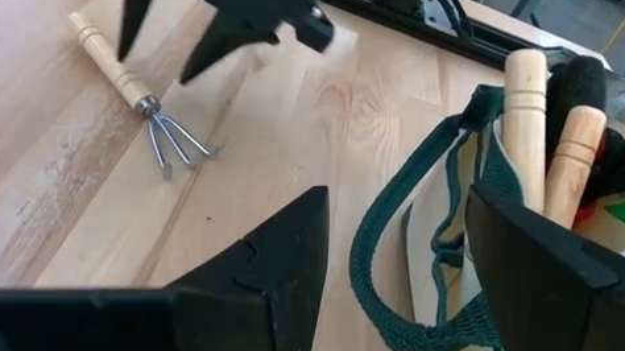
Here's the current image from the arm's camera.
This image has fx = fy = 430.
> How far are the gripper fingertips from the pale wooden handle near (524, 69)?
about 10.2 centimeters
